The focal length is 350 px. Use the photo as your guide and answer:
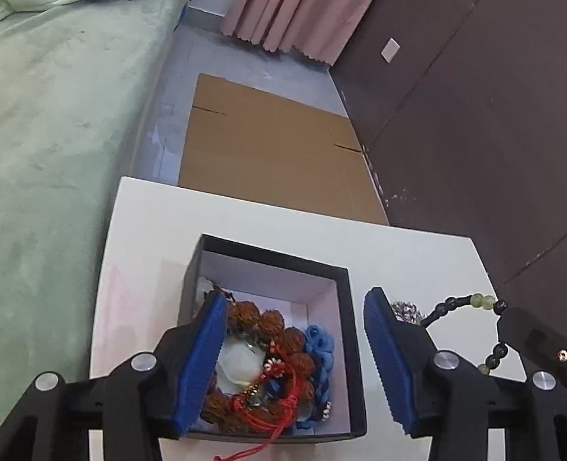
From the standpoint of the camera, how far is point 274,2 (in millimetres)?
1295

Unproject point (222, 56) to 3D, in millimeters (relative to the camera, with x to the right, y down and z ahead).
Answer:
(-278, -770, 1385)

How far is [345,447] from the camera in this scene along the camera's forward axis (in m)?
0.215

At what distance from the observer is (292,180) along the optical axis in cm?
107.5

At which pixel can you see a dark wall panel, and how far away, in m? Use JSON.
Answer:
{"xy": [549, 102], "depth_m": 0.608}

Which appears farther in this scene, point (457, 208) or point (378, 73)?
point (378, 73)

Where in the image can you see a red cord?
[274,417]

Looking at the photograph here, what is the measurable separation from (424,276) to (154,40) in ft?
1.694

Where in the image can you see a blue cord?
[319, 344]

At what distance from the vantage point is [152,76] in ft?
1.490

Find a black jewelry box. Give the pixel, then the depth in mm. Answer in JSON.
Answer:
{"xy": [355, 361], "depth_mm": 203}

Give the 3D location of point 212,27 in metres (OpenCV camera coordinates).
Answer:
(-0.364, -0.996, 1.470)

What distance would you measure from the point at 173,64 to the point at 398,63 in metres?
0.895

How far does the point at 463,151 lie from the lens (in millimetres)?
874

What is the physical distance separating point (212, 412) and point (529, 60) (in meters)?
0.997

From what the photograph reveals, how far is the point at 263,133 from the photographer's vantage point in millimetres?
1162

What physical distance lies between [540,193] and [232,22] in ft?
4.691

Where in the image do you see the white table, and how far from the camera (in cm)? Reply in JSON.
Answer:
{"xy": [420, 260], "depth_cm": 37.4}

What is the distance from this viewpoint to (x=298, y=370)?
0.208m

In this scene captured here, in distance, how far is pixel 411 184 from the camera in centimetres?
107.0

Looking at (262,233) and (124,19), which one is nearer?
(262,233)

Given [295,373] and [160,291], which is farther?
[160,291]
